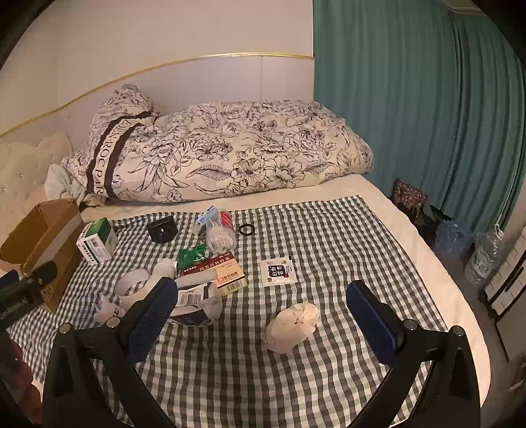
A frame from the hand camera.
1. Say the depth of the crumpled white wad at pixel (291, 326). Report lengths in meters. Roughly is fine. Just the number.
0.25
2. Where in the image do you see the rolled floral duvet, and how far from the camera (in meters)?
(230, 155), 0.60m
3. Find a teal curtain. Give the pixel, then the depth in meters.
(411, 109), 1.14m
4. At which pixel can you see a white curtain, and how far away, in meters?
White curtain not found
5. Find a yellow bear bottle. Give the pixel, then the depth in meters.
No yellow bear bottle visible
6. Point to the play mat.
Not in view
